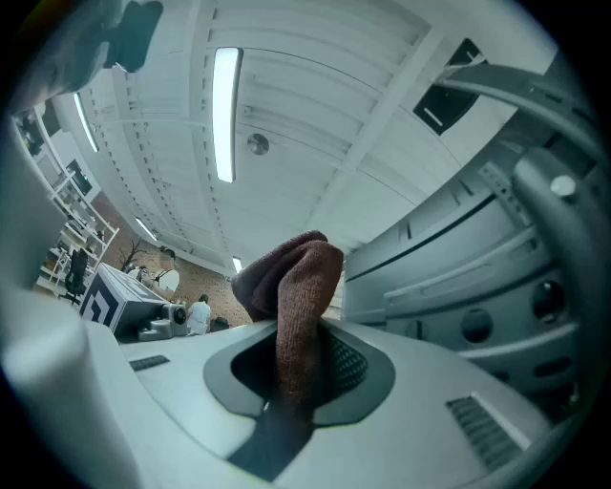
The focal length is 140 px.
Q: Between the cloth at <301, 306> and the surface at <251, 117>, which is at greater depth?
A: The surface at <251, 117>.
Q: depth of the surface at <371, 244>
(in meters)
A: Approx. 0.444 m.
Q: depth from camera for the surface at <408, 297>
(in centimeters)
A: Approx. 22.9 cm.
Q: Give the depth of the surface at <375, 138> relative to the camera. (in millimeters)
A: Approx. 1084 mm.
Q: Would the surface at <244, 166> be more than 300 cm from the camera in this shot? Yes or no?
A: No.
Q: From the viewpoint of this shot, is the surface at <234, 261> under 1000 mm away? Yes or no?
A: No.
